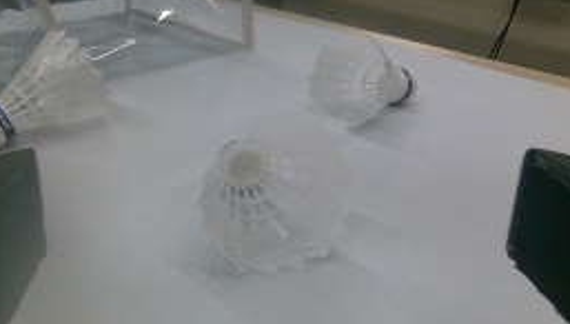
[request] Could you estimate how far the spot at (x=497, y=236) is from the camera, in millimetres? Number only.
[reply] 237
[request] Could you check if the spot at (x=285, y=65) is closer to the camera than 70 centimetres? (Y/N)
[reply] Y
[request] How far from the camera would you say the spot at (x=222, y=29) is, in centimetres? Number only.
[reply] 45.0
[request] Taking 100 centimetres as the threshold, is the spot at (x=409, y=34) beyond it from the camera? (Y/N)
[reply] Y
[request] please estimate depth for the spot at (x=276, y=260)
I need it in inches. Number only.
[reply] 8.1
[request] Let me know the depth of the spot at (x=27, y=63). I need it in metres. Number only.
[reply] 0.289
